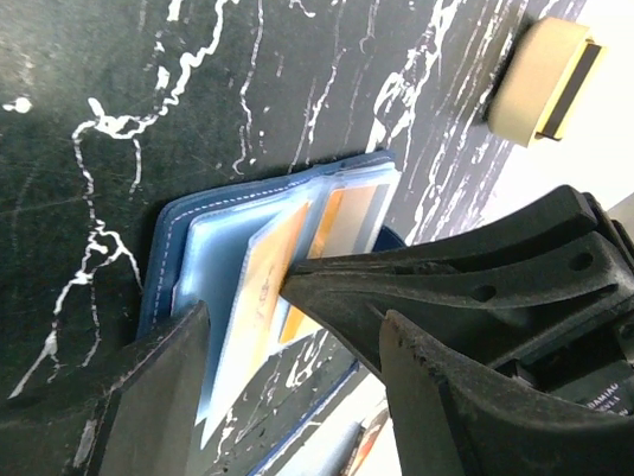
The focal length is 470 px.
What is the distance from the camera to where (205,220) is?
0.428ft

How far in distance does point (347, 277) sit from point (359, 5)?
9.8 centimetres

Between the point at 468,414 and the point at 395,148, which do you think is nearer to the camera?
the point at 468,414

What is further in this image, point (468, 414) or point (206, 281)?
point (206, 281)

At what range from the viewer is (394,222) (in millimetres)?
328

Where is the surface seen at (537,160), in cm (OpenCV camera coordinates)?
(33.2, -11.6, 71.7)

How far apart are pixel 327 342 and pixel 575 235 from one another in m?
0.194

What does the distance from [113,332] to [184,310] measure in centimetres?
2.1

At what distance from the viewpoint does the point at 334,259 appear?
0.199m

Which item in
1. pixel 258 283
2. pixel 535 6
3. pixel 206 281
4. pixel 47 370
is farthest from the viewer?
pixel 535 6

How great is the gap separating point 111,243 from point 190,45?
0.051 meters

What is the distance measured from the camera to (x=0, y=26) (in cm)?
7.2

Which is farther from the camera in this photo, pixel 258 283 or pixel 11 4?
pixel 258 283

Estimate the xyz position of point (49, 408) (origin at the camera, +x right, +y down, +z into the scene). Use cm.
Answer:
(-4.0, 2.5, 6.6)

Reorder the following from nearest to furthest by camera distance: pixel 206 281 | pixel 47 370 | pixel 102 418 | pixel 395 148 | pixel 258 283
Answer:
pixel 102 418, pixel 47 370, pixel 206 281, pixel 258 283, pixel 395 148

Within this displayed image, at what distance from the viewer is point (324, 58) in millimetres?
156

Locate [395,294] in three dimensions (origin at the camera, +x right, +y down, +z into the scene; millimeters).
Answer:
(30, 22, 179)

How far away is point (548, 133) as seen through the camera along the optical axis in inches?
18.49

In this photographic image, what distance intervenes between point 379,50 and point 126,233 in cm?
12.5

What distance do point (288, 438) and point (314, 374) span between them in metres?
0.066

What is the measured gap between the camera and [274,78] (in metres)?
0.138

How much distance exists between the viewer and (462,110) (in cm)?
34.1

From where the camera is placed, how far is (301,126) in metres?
0.164
